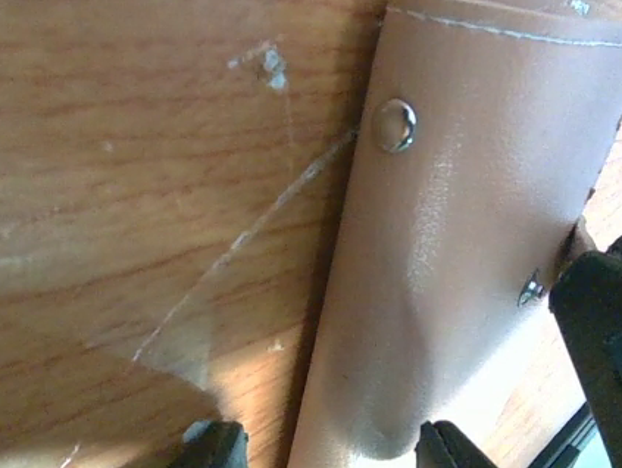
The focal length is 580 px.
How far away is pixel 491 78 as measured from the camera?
7.6 centimetres

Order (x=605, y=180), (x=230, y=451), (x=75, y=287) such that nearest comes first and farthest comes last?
(x=75, y=287) → (x=230, y=451) → (x=605, y=180)

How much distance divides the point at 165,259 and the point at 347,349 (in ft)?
0.124

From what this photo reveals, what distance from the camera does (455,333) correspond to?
0.096 meters

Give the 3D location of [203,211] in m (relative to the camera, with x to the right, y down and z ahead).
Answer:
(-0.013, -0.003, 0.072)

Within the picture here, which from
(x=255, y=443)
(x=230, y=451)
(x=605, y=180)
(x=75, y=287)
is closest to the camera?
(x=75, y=287)

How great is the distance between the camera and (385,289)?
88 millimetres

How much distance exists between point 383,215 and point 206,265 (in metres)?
0.027

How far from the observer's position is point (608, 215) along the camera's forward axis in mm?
226

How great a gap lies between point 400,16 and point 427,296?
4.1 cm

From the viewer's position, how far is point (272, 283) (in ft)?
0.289

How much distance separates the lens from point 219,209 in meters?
0.074

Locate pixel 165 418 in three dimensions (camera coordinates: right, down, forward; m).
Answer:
(-0.021, 0.027, 0.083)

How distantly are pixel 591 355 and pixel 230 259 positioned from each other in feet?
0.245

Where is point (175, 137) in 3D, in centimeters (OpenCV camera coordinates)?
(-1.5, -1.1, 6.4)

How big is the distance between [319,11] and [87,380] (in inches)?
2.11

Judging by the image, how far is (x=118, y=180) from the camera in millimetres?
61

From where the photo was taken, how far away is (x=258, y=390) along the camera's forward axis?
0.098 m

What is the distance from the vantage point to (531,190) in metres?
0.090

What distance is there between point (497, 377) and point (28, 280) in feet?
0.306

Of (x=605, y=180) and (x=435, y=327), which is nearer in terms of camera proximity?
(x=435, y=327)

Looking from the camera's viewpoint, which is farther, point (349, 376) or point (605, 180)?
point (605, 180)
